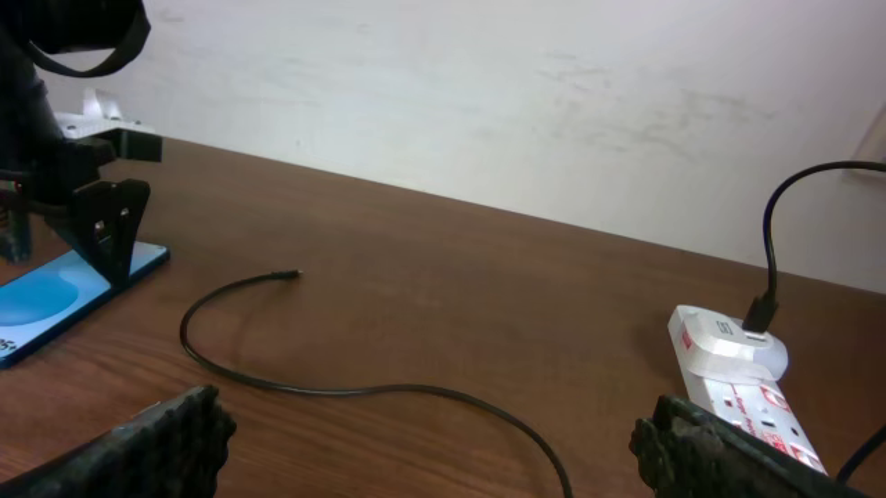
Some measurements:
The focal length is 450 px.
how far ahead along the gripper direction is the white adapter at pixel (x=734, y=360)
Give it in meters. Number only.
0.190

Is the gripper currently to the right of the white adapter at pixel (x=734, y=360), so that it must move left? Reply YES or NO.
NO

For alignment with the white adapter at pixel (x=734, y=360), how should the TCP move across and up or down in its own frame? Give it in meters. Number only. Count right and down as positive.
(0.213, 0.138)

